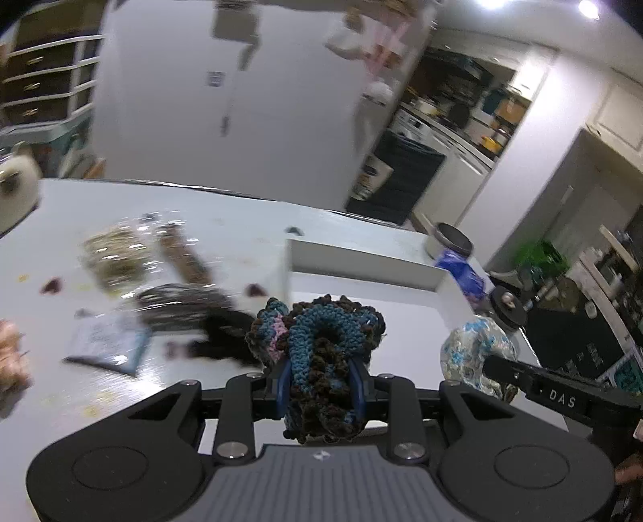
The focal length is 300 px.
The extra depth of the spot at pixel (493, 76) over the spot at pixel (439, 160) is sixty-eight centimetres.
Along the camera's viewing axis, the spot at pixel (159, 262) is thirty-eight centimetres out.
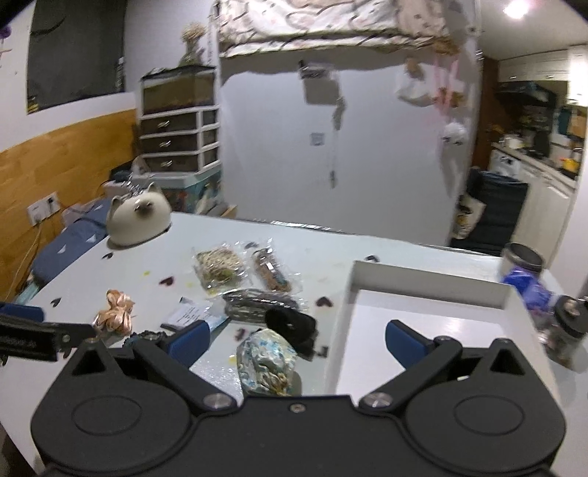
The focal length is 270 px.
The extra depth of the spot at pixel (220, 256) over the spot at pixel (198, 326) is thirty-eight centimetres.
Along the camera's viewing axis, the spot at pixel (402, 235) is one hundred twenty-five centimetres out.
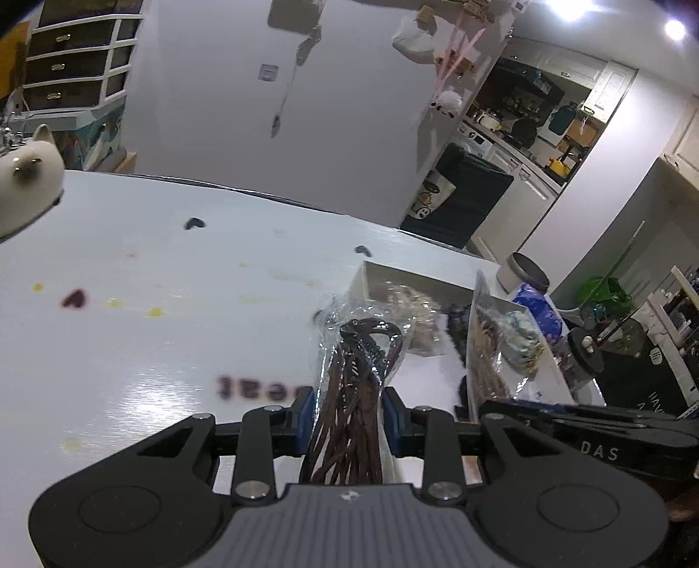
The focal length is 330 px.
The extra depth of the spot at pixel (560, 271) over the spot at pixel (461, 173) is forty-two centimetres.
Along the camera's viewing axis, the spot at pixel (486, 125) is two hundred thirty-seven centimetres out.
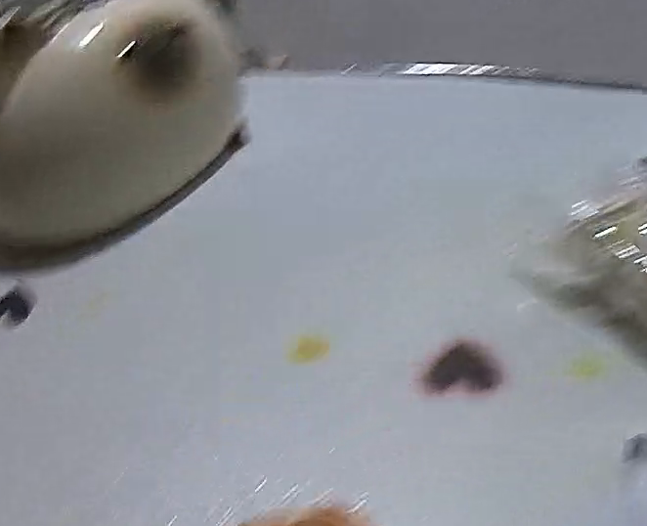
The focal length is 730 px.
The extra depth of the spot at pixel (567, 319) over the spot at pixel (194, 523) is six centimetres.
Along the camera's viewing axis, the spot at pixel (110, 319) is thirty-two centimetres out.
